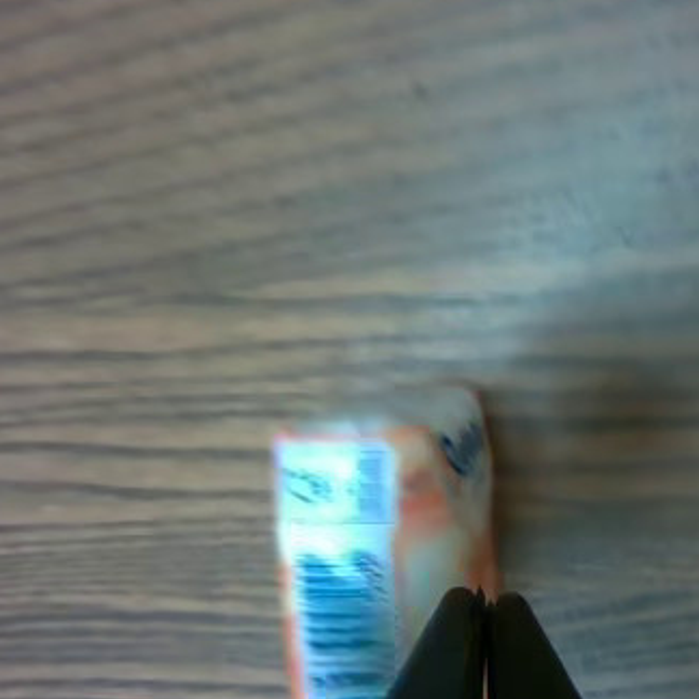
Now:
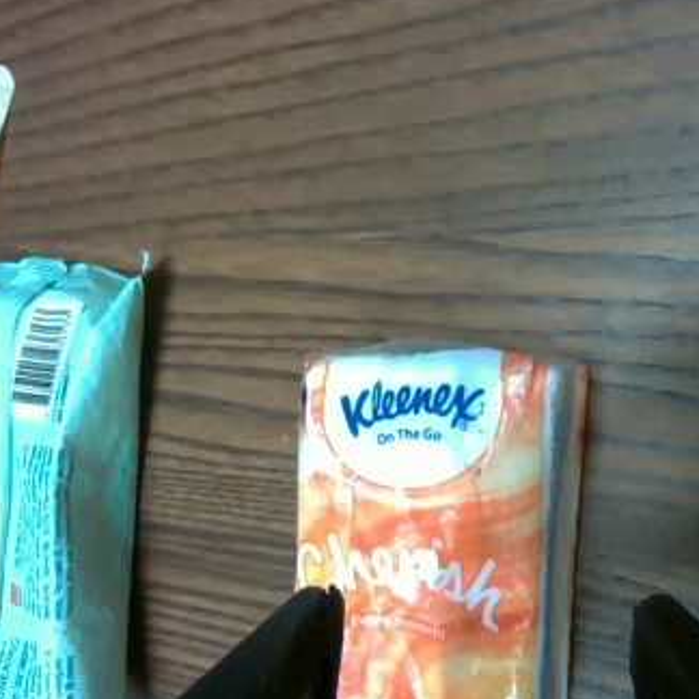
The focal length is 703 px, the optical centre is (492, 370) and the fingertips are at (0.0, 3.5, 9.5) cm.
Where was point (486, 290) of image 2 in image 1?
[237, 340]
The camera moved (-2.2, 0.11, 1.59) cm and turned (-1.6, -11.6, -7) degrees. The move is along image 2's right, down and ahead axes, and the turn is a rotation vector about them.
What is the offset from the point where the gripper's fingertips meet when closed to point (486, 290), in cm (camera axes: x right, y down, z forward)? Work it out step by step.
In image 1: (237, 340)
Lens distortion: small
Without the rotation = (237, 340) rotated by (1.6, 11.6, 7) degrees = (395, 301)
Shift in x = 395 − 486 = -91 px
Pixels from centre = 395 − 492 = -97 px
Depth = (focal length × move right − pixels from centre × move ahead) / shift = (703 × (-2.2) − (-97) × 1.59) / (-91) = (-1546.6 − (-154.23)) / (-91) = -1392.37 / (-91) = 15.3 cm
Right of the camera = (x − centre x) × depth / focal length = (486 − 492) × 15.3 / 703 = -0.1 cm
Down from the camera = (y − centre y) × depth / focal length = (290 − 370) × 15.3 / 703 = -1.7 cm
From the fingertips = (right, down, depth) − fingertips = (-0.1, -1.7, 15.3) − (0.0, 3.5, 9.5) = (-0.1, -5.2, 5.8) cm
Between the fingers? no
